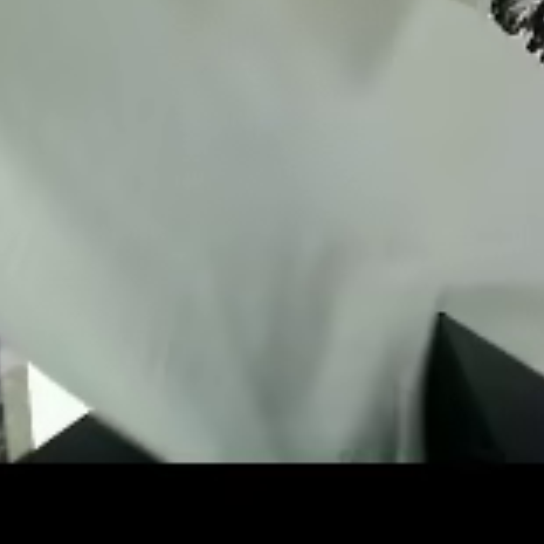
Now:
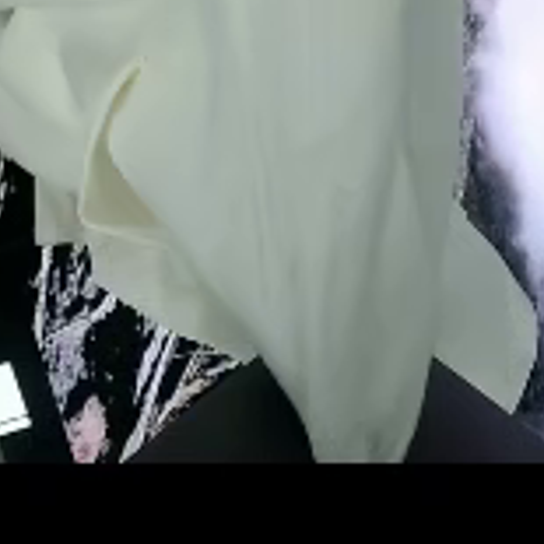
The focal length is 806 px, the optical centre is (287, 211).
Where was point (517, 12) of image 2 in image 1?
out of view
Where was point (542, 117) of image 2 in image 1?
out of view
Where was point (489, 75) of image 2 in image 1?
out of view
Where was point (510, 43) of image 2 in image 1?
out of view
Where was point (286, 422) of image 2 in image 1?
on the gripper
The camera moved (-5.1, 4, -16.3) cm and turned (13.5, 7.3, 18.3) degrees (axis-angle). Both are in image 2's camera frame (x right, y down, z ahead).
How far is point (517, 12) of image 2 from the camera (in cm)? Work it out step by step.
Match in image 1: out of view, so can't triangulate
Depth ≈ 50.8 cm
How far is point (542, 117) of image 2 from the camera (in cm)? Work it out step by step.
Match in image 1: out of view, so can't triangulate
Depth ≈ 50.7 cm
